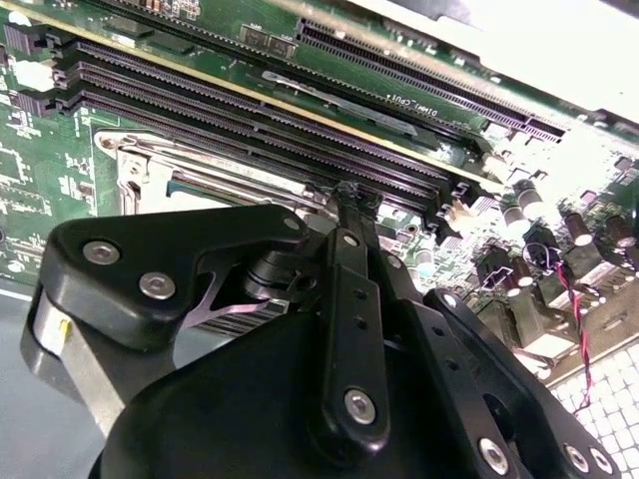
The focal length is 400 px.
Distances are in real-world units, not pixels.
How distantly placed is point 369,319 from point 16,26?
124mm

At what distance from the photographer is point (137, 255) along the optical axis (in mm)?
77

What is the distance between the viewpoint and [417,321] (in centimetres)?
9.2

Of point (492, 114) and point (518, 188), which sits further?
point (518, 188)

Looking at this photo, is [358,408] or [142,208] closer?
[358,408]

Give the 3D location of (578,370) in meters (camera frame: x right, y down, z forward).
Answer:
(0.111, 0.057, 0.167)

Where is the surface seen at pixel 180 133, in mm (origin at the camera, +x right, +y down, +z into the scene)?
(-50, -38, 143)

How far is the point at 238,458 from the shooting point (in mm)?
55

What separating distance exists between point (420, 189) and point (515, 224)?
39 millimetres

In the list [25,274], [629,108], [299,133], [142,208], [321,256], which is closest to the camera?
[629,108]

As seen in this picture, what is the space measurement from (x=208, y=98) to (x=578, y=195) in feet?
0.462

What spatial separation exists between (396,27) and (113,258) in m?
0.062

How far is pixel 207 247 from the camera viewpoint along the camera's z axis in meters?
0.087

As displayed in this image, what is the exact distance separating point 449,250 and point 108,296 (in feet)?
0.471

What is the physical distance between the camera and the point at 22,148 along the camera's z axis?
158mm

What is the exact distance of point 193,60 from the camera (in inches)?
4.00

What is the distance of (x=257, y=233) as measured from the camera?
3.97 inches

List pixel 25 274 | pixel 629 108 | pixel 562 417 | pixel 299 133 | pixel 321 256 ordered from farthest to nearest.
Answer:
pixel 25 274
pixel 299 133
pixel 321 256
pixel 562 417
pixel 629 108

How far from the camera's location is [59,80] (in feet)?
0.394

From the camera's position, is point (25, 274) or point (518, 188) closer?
point (518, 188)

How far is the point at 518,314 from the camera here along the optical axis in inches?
7.19

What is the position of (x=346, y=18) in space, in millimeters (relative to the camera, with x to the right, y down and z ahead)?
(4, -29, 52)
